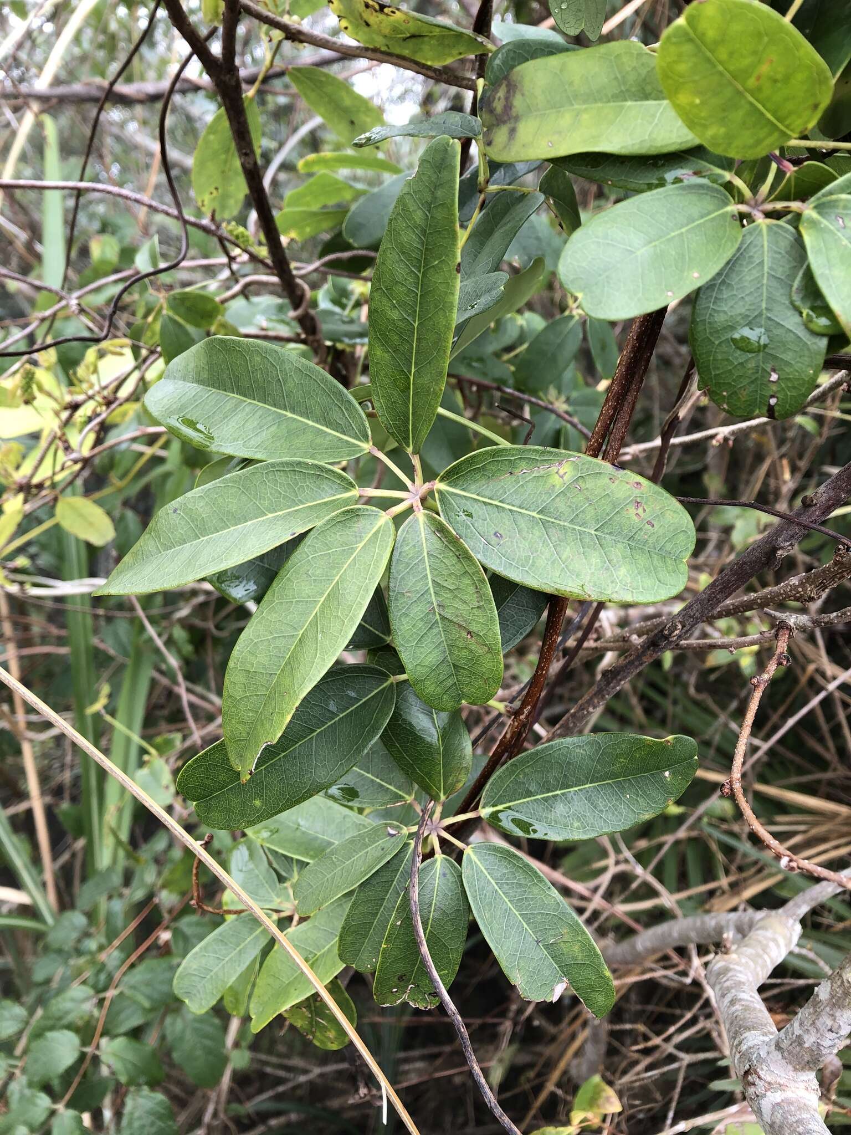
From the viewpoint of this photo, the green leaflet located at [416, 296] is 26 centimeters away.
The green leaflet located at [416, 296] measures 3 centimeters across.
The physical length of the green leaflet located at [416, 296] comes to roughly 9 centimeters.
